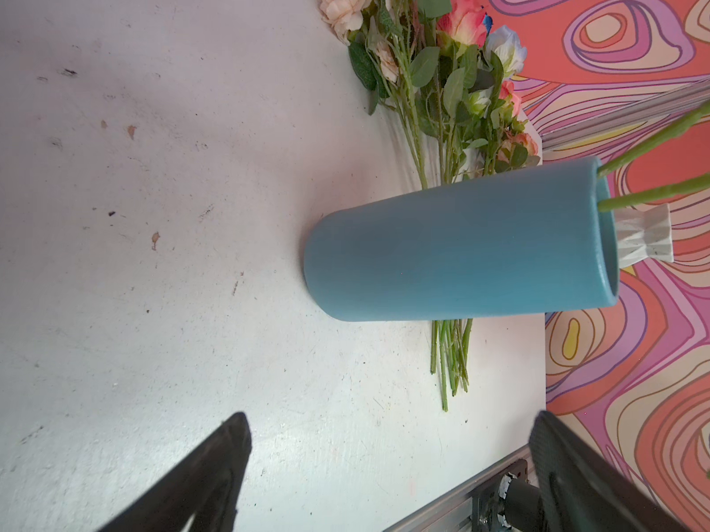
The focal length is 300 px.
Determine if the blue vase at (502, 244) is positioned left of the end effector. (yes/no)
no
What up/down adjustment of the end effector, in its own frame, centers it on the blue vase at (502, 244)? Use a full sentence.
For the arm to point straight at the blue vase at (502, 244), its up/down shift in gripper coordinates is 2.8 cm up.
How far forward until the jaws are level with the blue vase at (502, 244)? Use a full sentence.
The fingertips would draw level with the blue vase at (502, 244) after a forward move of 7.3 cm.
